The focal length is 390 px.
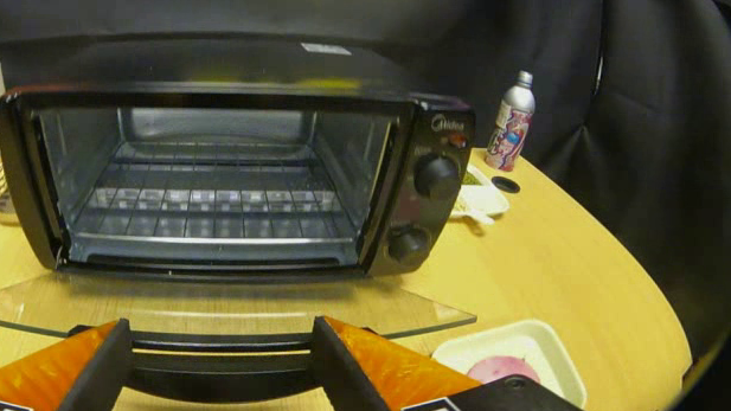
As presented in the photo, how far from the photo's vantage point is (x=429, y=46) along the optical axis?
2.187ft

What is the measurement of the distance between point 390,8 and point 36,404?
71.9 cm

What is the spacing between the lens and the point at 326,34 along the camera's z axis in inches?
22.88

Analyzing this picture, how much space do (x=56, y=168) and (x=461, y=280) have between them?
38.3 cm

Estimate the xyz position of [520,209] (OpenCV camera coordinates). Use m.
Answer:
(0.238, 0.011, 0.540)

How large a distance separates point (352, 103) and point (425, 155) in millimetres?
69

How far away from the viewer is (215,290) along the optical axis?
0.297 meters

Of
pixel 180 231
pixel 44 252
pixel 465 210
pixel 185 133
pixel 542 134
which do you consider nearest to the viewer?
pixel 44 252

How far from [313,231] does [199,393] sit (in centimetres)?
21.0

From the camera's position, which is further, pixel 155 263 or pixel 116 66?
pixel 155 263

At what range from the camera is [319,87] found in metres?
0.223

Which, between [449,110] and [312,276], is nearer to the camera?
[449,110]

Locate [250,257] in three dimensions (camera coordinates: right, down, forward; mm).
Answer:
(-91, 49, 294)

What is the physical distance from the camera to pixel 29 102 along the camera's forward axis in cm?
15.0

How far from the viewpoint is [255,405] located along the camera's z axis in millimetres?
219

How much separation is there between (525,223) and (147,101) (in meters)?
0.492

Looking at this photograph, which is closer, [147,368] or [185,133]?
[147,368]

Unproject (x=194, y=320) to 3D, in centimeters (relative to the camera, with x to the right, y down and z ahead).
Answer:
(-12.6, 10.7, 26.5)

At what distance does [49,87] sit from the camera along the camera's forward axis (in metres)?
0.157

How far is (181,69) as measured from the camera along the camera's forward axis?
0.219 meters

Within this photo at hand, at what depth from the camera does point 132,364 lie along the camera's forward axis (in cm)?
12.2

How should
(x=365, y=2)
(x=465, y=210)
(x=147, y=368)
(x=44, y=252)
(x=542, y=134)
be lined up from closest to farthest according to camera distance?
(x=147, y=368), (x=44, y=252), (x=465, y=210), (x=365, y=2), (x=542, y=134)

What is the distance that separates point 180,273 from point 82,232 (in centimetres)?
9.0
